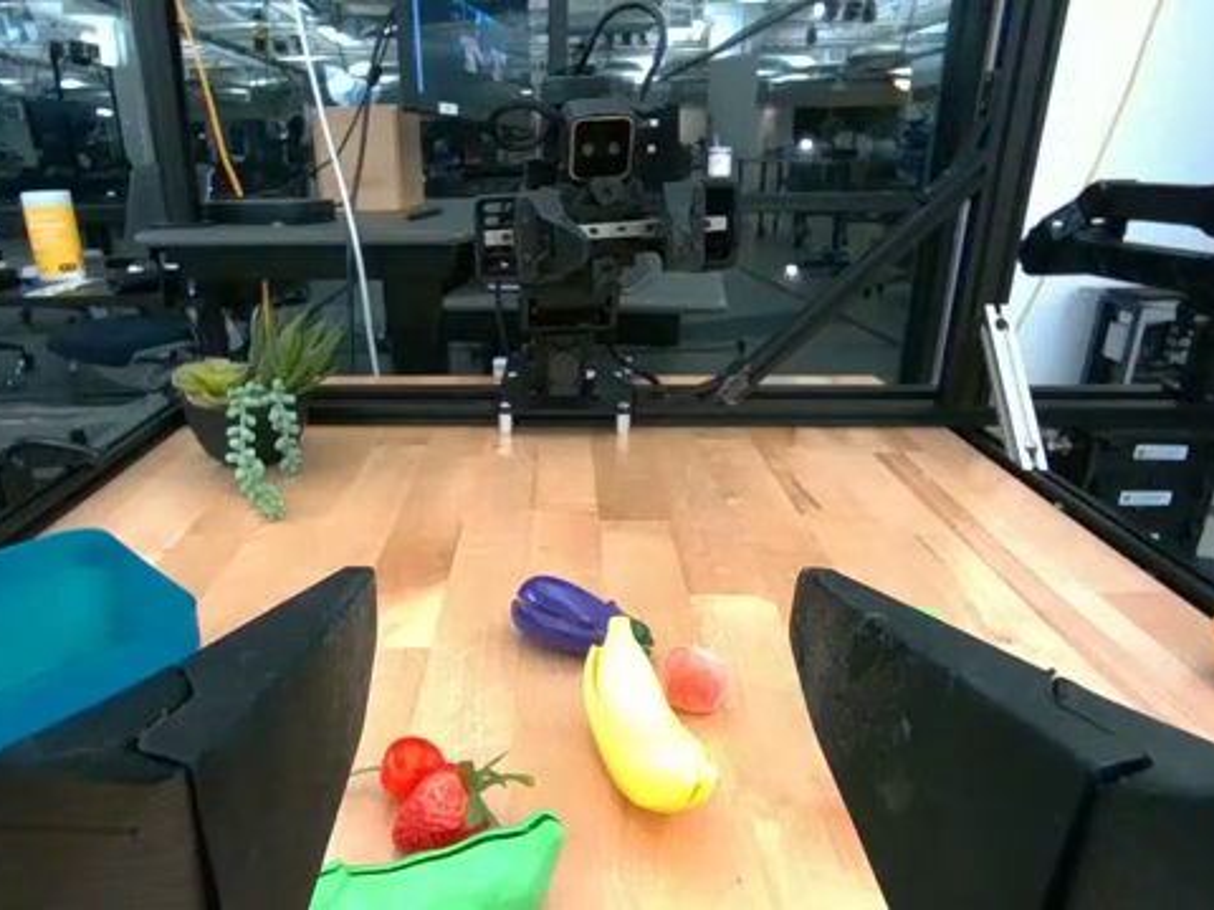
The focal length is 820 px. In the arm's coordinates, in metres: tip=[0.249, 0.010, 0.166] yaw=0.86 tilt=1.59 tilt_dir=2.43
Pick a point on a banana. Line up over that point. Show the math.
Banana: pixel (656, 759)
Where the gripper would land: below the image
Error right in the image ~ 0.040 m
Error up in the image ~ 0.148 m
Image right, in the arm's axes = (cos(yaw), sin(yaw)) = (cos(0.86), sin(0.86)) = (0.652, 0.758)
Image up, in the arm's axes = (-sin(yaw), cos(yaw)) = (-0.758, 0.652)
Move = error right * image right + error up * image up = 0.040 * (0.652, 0.758) + 0.148 * (-0.758, 0.652) = (-0.086, 0.127) m
Target = tip + move = (0.249, 0.010) + (-0.086, 0.127) = (0.163, 0.137) m
Length of the move = sqrt((-0.086)**2 + 0.127**2) = 0.153 m
Lined up already (within 0.02 m)? 0.153 >= 0.02, so no
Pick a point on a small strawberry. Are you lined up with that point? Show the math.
Small strawberry: pixel (443, 812)
Where the gripper would land: below the image
Error right in the image ~ -0.036 m
Error up in the image ~ 0.132 m
Image right, in the arm's axes = (cos(yaw), sin(yaw)) = (cos(0.86), sin(0.86)) = (0.652, 0.758)
Image up, in the arm's axes = (-sin(yaw), cos(yaw)) = (-0.758, 0.652)
Move = error right * image right + error up * image up = -0.036 * (0.652, 0.758) + 0.132 * (-0.758, 0.652) = (-0.124, 0.059) m
Target = tip + move = (0.249, 0.010) + (-0.124, 0.059) = (0.125, 0.069) m
Length of the move = sqrt((-0.124)**2 + 0.059**2) = 0.137 m
Lined up (within 0.02 m)? 0.137 >= 0.02, so no
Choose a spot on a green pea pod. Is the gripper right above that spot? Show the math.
Green pea pod: pixel (489, 873)
Where the gripper would land: below the image
Error right in the image ~ -0.019 m
Error up in the image ~ 0.101 m
Image right, in the arm's axes = (cos(yaw), sin(yaw)) = (cos(0.86), sin(0.86)) = (0.652, 0.758)
Image up, in the arm's axes = (-sin(yaw), cos(yaw)) = (-0.758, 0.652)
Move = error right * image right + error up * image up = -0.019 * (0.652, 0.758) + 0.101 * (-0.758, 0.652) = (-0.089, 0.051) m
Target = tip + move = (0.249, 0.010) + (-0.089, 0.051) = (0.160, 0.061) m
Length of the move = sqrt((-0.089)**2 + 0.051**2) = 0.103 m
Lined up (within 0.02 m)? 0.103 >= 0.02, so no
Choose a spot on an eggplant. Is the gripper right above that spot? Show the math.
Eggplant: pixel (562, 615)
Where the gripper would land: below the image
Error right in the image ~ 0.012 m
Error up in the image ~ 0.261 m
Image right, in the arm's axes = (cos(yaw), sin(yaw)) = (cos(0.86), sin(0.86)) = (0.652, 0.758)
Image up, in the arm's axes = (-sin(yaw), cos(yaw)) = (-0.758, 0.652)
Move = error right * image right + error up * image up = 0.012 * (0.652, 0.758) + 0.261 * (-0.758, 0.652) = (-0.190, 0.179) m
Target = tip + move = (0.249, 0.010) + (-0.190, 0.179) = (0.059, 0.189) m
Length of the move = sqrt((-0.190)**2 + 0.179**2) = 0.261 m
Lined up (within 0.02 m)? 0.261 >= 0.02, so no
